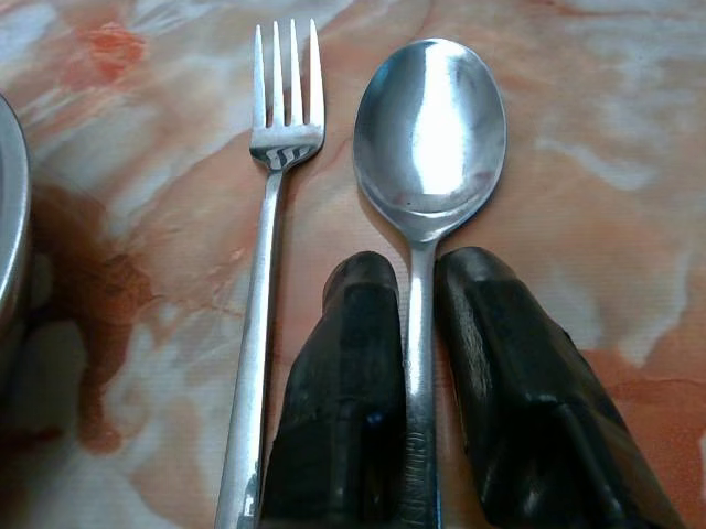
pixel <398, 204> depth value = 12.2 centimetres
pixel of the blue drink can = not in frame
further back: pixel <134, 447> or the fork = the fork
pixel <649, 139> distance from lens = 12.5 centimetres
